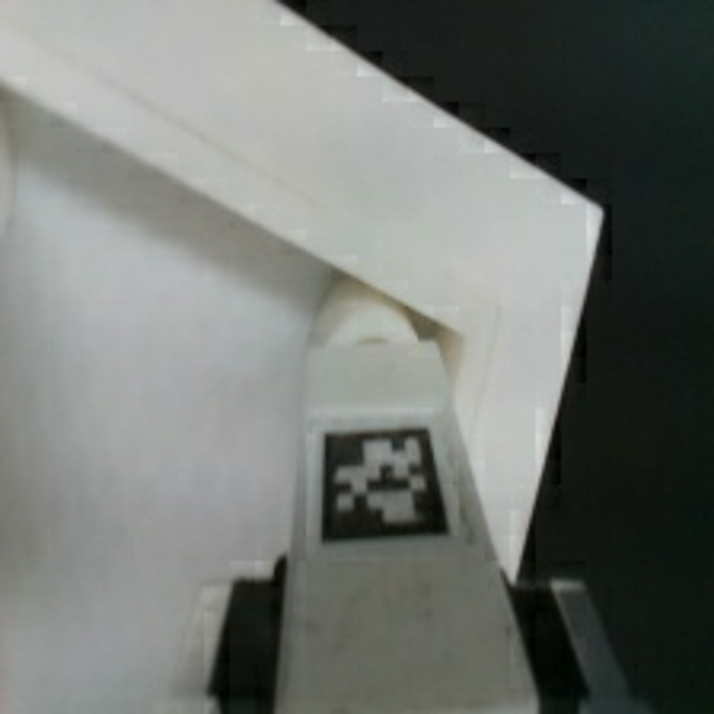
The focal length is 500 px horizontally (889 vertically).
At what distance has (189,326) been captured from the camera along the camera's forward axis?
0.482 ft

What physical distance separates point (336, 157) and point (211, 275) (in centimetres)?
4.8

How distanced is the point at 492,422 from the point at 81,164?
117 millimetres

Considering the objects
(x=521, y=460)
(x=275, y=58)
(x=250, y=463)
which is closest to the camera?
(x=275, y=58)

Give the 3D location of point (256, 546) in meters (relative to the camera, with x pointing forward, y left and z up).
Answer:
(0.160, 0.034, -0.035)

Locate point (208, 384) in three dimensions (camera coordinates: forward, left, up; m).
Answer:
(0.150, 0.046, -0.005)

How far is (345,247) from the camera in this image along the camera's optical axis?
122 mm

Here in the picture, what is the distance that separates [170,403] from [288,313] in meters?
0.038

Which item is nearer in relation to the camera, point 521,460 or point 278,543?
point 521,460

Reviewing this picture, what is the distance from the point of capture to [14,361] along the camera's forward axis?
143 mm

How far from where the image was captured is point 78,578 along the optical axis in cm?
15.6

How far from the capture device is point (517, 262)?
127mm

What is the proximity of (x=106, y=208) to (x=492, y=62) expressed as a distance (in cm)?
11.1

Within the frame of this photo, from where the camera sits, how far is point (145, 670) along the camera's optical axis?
0.536 ft

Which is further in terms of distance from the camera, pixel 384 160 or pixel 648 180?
pixel 648 180

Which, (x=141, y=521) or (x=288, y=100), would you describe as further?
(x=141, y=521)

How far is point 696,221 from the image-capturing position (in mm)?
160

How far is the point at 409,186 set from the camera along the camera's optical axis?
0.121m

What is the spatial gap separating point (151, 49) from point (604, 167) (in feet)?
0.417

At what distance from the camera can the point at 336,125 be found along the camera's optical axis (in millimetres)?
117

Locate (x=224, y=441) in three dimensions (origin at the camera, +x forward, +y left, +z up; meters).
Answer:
(0.154, 0.042, -0.015)

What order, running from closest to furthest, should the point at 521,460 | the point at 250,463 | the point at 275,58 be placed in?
1. the point at 275,58
2. the point at 521,460
3. the point at 250,463

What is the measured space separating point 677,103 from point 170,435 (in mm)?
163
